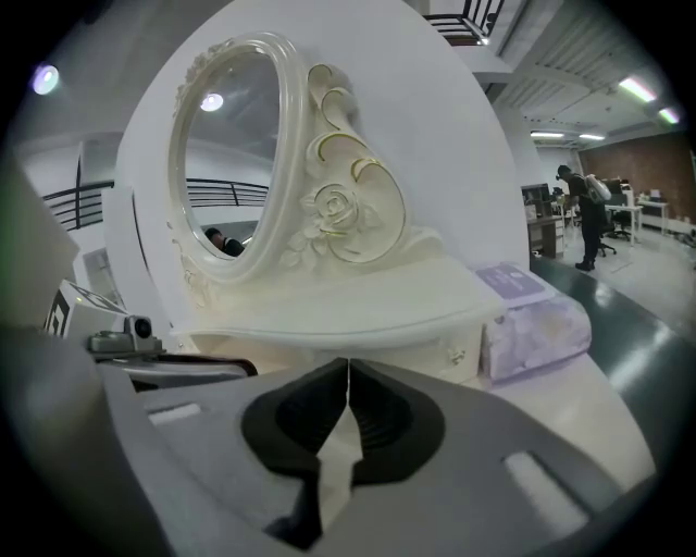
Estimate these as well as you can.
The estimated depth of the surface at <422, 255> from the camera is 20.0 centimeters.
The distance of the surface at <422, 255> from the surface at <494, 334> is about 12.7 centimeters.
Measured from the camera, the surface at <481, 201> is 17.8 centimeters away.
Checking the surface at <494, 334> against the surface at <388, 227>, the one with less depth is the surface at <494, 334>.
From the viewpoint of this photo, the surface at <374, 261> is 21.9 centimeters away.
